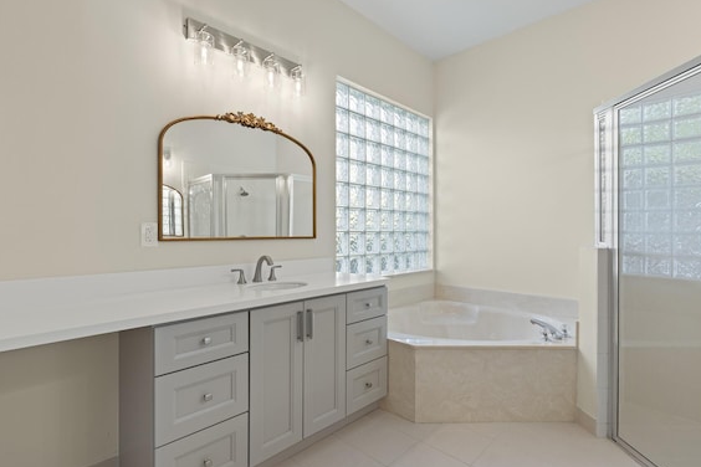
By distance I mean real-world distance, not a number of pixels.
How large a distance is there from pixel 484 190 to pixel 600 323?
1475mm

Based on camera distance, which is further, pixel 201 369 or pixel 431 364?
pixel 431 364

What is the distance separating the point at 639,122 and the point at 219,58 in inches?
86.7

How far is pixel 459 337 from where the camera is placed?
3090 millimetres

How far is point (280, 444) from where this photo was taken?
5.51 ft

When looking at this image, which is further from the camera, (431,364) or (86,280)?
(431,364)

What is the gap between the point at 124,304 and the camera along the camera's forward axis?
1.46 m

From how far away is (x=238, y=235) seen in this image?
2.12m

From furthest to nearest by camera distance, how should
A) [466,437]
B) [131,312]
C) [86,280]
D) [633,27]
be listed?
1. [633,27]
2. [466,437]
3. [86,280]
4. [131,312]

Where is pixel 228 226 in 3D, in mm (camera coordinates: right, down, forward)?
(-665, -36, 2074)

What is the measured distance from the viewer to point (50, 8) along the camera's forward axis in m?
1.52

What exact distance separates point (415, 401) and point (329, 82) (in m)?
2.13

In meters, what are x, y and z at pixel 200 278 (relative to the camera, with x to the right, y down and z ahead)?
(-0.77, 0.23, 1.95)

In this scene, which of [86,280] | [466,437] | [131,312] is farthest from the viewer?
[466,437]

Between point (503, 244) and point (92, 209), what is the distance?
2.78 m

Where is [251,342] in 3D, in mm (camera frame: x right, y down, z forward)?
(-407, 449, 1565)

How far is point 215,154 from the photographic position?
6.70 ft

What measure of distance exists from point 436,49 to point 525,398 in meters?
2.83

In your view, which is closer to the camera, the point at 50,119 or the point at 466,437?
the point at 50,119

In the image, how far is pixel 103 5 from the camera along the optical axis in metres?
1.66

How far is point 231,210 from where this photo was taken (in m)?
2.10

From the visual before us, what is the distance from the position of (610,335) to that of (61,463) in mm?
2666

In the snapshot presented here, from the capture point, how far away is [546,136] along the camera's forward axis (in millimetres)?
2865
